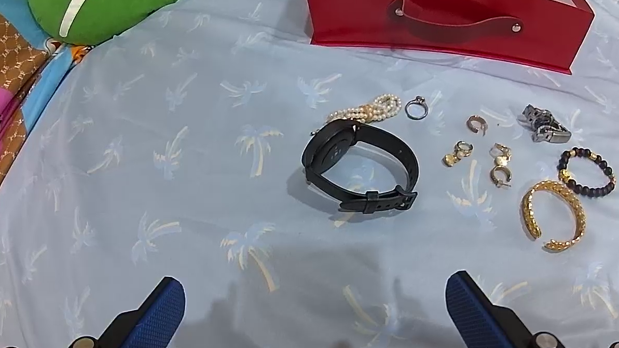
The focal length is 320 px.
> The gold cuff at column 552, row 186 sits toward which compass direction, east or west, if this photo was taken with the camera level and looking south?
west
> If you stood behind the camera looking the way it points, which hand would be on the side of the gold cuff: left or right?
right
